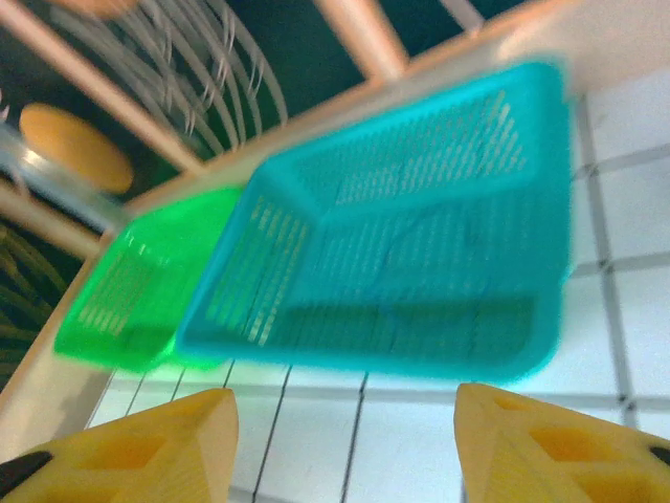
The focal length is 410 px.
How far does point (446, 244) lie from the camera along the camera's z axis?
405 mm

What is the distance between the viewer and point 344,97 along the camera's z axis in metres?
0.470

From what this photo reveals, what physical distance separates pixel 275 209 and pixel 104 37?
0.909 ft

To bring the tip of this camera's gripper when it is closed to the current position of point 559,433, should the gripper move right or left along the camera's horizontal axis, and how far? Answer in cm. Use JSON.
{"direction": "right", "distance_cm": 3.6}

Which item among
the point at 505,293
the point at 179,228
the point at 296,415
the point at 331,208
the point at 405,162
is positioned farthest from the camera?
the point at 179,228

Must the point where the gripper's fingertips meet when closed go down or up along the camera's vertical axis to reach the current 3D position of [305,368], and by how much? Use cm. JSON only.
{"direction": "down", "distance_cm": 4.5}

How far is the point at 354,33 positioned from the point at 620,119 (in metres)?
0.258

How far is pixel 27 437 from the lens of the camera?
0.641 metres

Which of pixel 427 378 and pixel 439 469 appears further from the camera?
pixel 439 469

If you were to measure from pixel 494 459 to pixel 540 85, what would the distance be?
0.311 metres

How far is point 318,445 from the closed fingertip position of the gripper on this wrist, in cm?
30.9

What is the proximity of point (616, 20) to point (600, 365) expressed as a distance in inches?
11.19

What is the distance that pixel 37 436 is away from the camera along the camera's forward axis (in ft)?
2.135

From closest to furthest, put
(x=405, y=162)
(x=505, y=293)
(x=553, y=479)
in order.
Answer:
(x=553, y=479) < (x=505, y=293) < (x=405, y=162)

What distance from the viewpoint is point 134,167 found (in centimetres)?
67.1

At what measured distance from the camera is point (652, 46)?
352 mm

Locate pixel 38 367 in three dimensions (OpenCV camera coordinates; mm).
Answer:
(-484, 182, 668)

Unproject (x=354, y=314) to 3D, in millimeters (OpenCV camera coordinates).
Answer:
(20, 61, 427)

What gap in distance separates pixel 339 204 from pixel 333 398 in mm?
239

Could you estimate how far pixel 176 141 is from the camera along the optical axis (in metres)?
0.598

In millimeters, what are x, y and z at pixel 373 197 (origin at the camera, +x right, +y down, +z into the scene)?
(46, -69, 491)

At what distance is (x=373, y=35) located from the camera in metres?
0.402

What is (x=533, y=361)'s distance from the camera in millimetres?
198

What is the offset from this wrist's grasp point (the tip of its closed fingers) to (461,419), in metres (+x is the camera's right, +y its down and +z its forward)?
(0.025, 0.001, -0.004)

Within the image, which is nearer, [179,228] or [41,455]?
[41,455]

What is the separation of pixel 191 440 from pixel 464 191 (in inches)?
15.70
